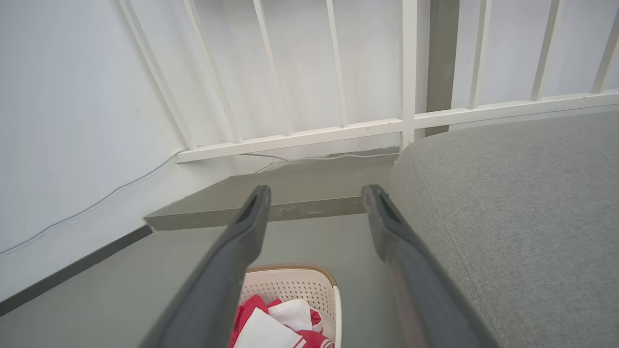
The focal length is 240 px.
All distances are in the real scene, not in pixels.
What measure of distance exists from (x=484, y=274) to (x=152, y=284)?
0.853 meters

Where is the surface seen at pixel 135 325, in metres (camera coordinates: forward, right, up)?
(0.603, -0.466, -0.406)

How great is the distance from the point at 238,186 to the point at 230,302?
967 mm

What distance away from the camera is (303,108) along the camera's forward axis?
1.034m

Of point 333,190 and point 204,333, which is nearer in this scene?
point 204,333

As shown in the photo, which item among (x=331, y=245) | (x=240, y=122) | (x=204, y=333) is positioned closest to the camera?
(x=204, y=333)

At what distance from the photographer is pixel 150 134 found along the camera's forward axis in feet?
2.770

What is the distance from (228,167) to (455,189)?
94.2 cm

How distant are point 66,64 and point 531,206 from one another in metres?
1.098

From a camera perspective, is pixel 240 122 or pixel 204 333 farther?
pixel 240 122

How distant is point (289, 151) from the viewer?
1.097 m

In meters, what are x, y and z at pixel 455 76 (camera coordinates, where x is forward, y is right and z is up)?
(0.863, 0.531, 0.350)

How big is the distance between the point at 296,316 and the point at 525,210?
1.492ft

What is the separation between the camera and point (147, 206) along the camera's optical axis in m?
0.916

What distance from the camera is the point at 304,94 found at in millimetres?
1001

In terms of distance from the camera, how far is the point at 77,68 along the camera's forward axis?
0.670 m

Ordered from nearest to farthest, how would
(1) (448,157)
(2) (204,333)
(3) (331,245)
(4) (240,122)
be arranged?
(2) (204,333)
(1) (448,157)
(3) (331,245)
(4) (240,122)

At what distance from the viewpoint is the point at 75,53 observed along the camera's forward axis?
2.159 feet

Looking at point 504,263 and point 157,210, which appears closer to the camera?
point 504,263

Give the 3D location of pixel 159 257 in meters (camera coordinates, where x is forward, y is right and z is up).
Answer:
(0.811, -0.526, -0.298)

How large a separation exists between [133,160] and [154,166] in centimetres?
7.3

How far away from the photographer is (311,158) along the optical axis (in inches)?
42.32

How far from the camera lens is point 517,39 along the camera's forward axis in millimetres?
728
